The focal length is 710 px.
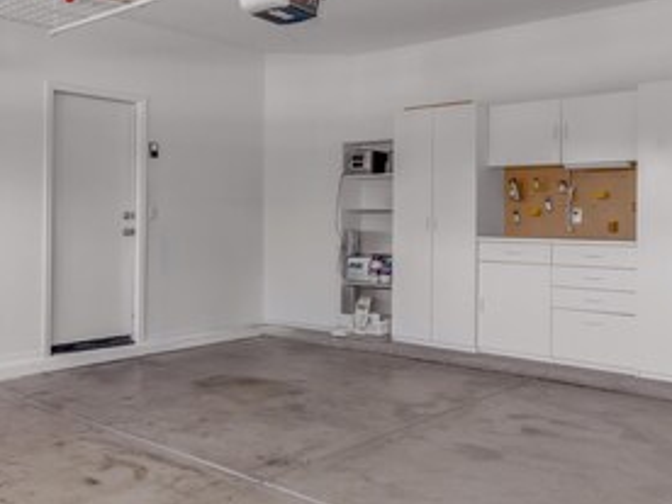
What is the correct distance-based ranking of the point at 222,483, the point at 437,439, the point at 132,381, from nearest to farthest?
the point at 222,483, the point at 437,439, the point at 132,381

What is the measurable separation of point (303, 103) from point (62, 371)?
134 inches

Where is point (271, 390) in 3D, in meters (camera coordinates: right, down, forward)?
(-0.45, 0.93, 4.85)

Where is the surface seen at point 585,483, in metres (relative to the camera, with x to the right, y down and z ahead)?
(1.11, 1.02, 3.28)

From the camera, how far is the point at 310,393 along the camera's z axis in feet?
15.7

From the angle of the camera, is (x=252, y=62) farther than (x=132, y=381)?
Yes

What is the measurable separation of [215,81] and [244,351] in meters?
2.51

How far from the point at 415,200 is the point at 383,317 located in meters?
1.24

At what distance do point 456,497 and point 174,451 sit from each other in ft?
4.66

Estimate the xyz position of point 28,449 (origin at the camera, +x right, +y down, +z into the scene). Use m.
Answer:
(-1.57, 1.00, 3.61)

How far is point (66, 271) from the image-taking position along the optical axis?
5488 millimetres

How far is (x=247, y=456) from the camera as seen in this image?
3.54 meters

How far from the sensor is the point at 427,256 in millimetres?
6000

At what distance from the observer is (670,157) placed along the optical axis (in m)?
4.80

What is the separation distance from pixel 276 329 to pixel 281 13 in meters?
4.25

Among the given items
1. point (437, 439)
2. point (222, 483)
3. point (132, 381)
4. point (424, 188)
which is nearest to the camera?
point (222, 483)

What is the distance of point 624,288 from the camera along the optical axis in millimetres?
5019

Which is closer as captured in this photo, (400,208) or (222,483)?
(222,483)

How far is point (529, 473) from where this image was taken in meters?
3.39

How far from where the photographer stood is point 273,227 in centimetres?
710

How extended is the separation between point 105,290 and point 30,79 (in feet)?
5.82

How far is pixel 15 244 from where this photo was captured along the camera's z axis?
507 cm

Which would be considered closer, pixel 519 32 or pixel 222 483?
pixel 222 483
